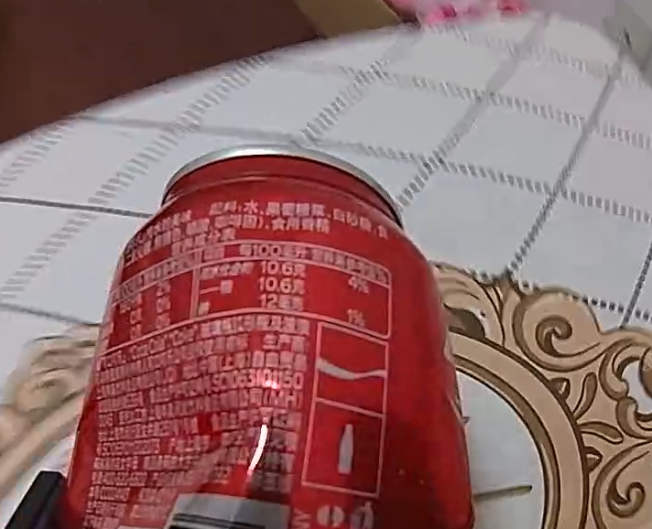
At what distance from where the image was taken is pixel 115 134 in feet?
0.925

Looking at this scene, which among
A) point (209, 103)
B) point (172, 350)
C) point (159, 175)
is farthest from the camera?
point (209, 103)

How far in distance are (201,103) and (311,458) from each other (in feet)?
0.831

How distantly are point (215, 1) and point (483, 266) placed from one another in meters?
1.063

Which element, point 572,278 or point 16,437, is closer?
point 16,437

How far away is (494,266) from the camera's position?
0.246m

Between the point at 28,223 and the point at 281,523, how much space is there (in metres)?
0.235

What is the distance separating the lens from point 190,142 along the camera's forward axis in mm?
278

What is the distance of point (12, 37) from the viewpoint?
41.42 inches

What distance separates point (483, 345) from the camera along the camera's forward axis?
0.226 meters

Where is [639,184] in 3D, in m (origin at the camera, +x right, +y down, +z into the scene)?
(0.177, -0.049, 0.278)

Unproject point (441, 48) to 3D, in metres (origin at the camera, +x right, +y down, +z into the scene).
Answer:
(0.075, -0.133, 0.325)

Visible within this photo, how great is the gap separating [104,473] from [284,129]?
22.9 centimetres

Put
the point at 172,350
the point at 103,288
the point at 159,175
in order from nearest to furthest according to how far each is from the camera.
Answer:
the point at 172,350 → the point at 103,288 → the point at 159,175

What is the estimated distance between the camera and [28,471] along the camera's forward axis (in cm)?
18.9

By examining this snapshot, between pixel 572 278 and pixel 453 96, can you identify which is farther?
pixel 453 96

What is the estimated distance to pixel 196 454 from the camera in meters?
0.077

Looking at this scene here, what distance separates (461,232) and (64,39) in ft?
3.579

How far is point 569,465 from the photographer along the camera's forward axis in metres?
0.201

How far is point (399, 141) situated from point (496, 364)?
0.404 ft

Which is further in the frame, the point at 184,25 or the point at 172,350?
the point at 184,25

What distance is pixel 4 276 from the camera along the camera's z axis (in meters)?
0.235

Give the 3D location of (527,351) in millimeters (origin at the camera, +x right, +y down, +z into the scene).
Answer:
(87, 35, 226)
